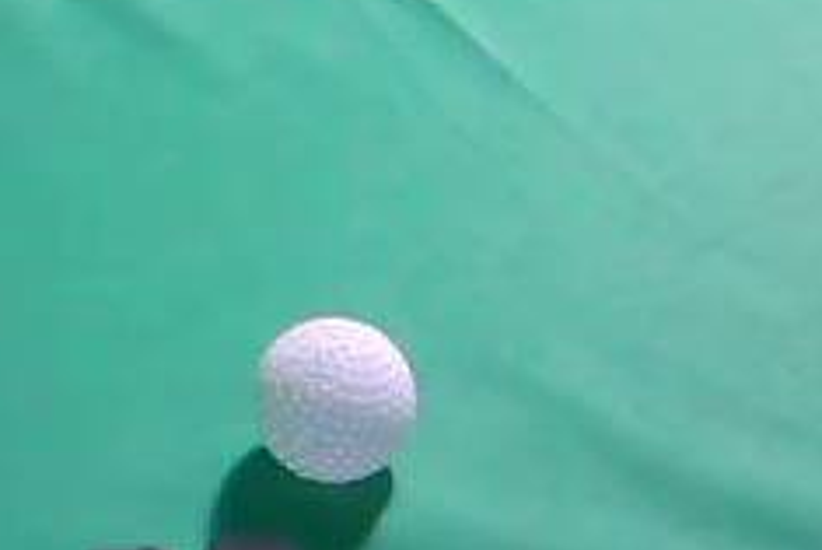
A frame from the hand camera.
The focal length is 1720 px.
| the white dimpled ball - width | 1.4in. |
